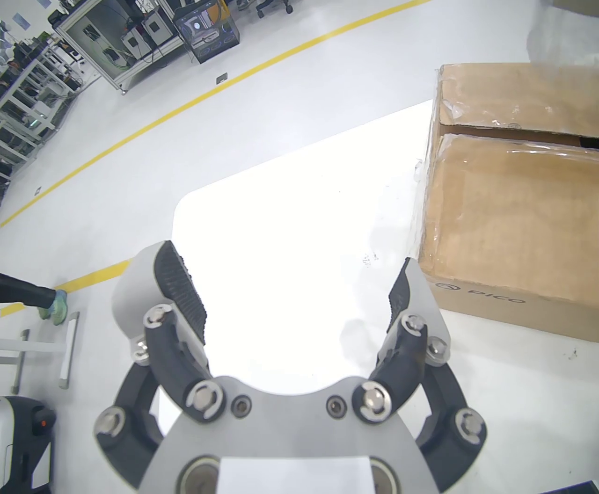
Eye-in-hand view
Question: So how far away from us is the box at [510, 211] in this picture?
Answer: 158 millimeters

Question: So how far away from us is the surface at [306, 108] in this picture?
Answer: 1437 millimeters

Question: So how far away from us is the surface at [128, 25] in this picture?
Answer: 2205 millimeters

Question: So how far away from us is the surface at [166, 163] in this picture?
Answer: 1731 millimeters

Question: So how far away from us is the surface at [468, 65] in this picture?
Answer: 220 millimeters

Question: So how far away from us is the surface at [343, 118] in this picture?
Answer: 1306 millimeters

